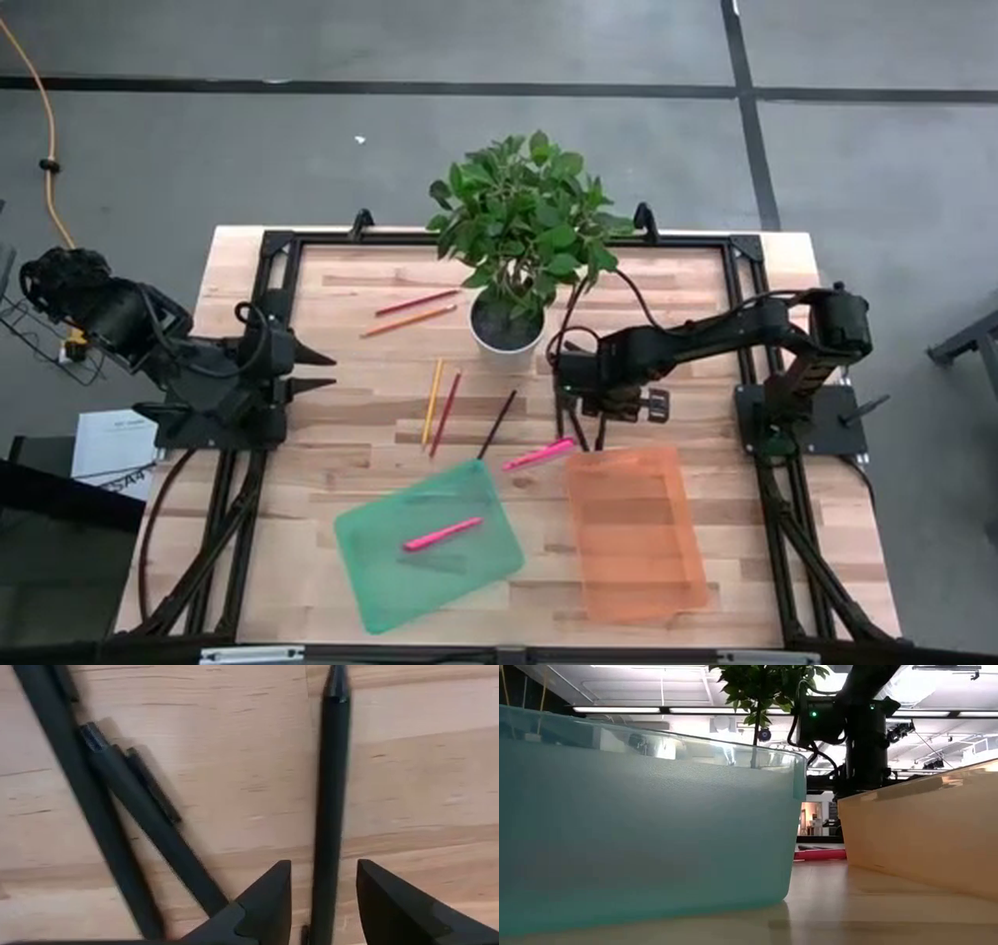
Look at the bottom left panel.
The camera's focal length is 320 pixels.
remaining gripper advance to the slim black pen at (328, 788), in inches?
0.5 in
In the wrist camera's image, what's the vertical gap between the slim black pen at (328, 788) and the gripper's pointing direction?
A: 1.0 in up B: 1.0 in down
A
